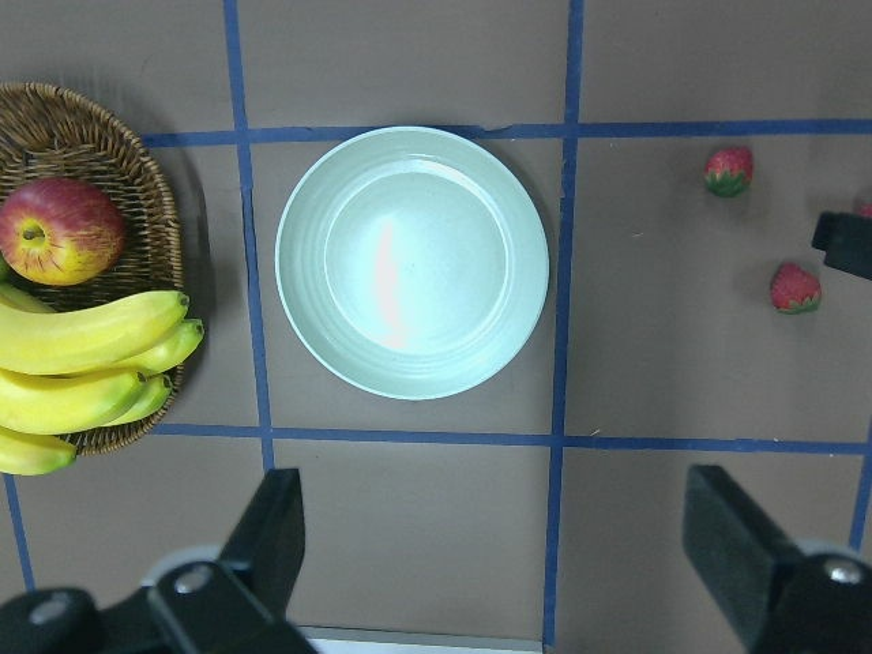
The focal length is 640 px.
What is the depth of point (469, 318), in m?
0.482
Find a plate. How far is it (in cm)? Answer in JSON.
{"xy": [413, 251], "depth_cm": 47.4}
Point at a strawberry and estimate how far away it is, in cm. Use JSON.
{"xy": [730, 166], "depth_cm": 42.6}
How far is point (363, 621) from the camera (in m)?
0.570
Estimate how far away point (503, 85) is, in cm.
44.5
